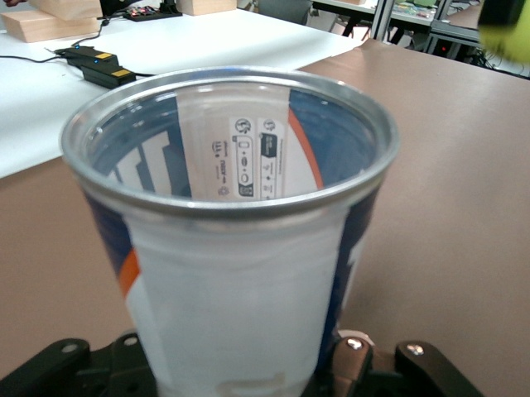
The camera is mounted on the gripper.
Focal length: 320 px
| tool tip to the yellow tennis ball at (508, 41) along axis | 5.7 cm |
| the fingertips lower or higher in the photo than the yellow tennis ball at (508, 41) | Lower |
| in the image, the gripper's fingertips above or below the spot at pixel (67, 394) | Above |
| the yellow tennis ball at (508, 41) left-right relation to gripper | Right |
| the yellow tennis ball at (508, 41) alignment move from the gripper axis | 16.6 cm right, 16.2 cm up |
